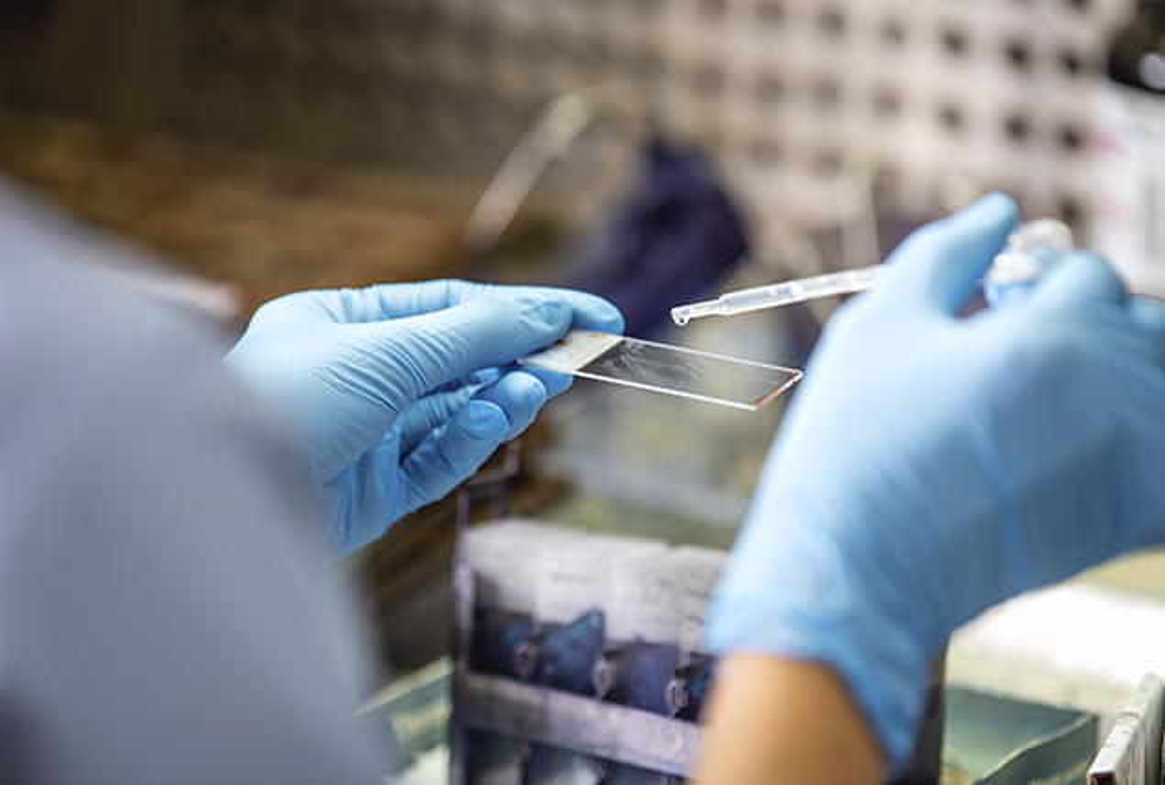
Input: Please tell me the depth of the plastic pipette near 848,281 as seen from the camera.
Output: approx. 42.4cm
